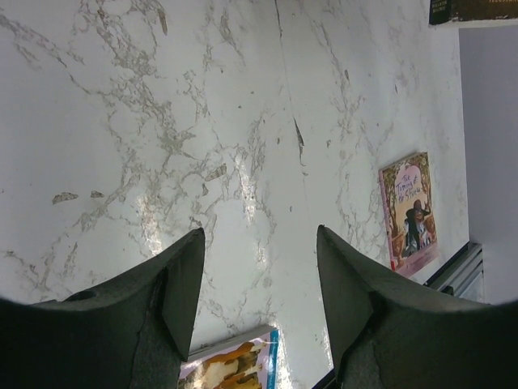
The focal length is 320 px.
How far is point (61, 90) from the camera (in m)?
0.221
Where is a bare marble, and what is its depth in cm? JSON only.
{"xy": [245, 121], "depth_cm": 32.1}
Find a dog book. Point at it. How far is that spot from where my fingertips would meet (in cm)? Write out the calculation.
Where the fingertips would meet: at (260, 235), depth ≈ 14.9 cm
Dog book: at (405, 181), depth ≈ 51.4 cm
Forward = object depth − fingertip depth = 51.4 − 14.9 = 36.5 cm
Right of the fingertips ≈ 23.3 cm
Down from the fingertips ≈ -4.1 cm
Straight-line distance = √(forward² + right² + down²) = √(36.5² + 23.3² + (-4.1)²) = 43.5 cm
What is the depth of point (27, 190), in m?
0.211
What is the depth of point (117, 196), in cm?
24.8
